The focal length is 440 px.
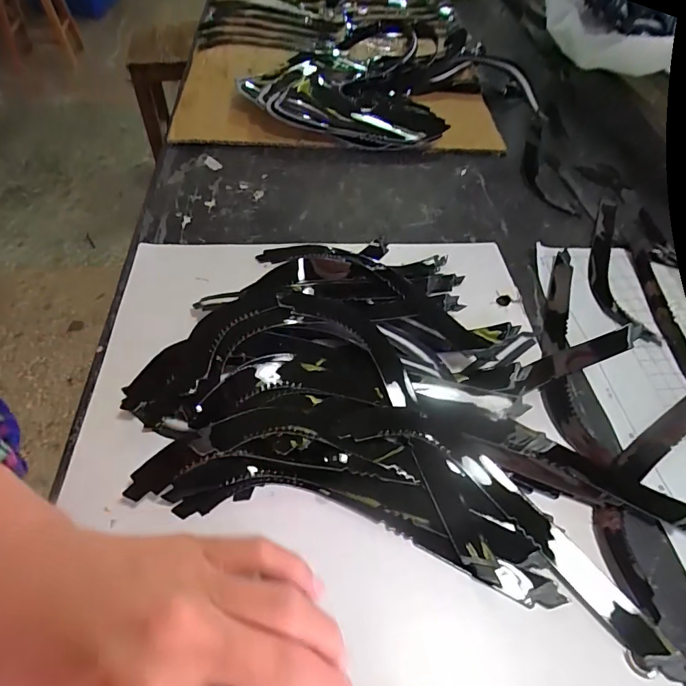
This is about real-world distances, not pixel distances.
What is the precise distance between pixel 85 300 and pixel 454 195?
4.194 feet

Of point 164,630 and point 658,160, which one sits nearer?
point 164,630

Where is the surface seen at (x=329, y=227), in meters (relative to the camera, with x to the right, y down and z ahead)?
(-0.012, -0.106, 0.407)

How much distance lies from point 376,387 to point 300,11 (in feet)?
2.405

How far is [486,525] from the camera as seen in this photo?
0.251m

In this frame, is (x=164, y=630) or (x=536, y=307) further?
(x=536, y=307)

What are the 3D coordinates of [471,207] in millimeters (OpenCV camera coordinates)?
(129, -136, 442)

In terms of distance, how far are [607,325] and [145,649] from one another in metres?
0.364

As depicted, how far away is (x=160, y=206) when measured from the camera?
423 millimetres

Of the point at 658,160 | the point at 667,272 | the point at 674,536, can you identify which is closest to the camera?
the point at 674,536

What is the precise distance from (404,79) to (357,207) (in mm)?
252

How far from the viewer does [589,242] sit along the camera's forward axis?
0.422 metres

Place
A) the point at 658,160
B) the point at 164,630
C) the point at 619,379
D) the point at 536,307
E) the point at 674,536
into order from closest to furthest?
the point at 164,630 → the point at 674,536 → the point at 619,379 → the point at 536,307 → the point at 658,160

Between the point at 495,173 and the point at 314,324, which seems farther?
the point at 495,173

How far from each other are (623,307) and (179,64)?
4.610 ft

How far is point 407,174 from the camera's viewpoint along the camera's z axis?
18.64 inches

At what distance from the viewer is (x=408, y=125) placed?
19.85 inches

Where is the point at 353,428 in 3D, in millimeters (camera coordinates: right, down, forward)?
(7, 53, 276)

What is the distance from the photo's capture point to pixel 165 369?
0.928ft

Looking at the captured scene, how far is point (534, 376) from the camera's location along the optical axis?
0.313 metres

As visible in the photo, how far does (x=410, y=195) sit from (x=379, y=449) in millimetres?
283

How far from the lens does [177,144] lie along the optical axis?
0.488 metres

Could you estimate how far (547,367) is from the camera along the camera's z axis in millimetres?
320
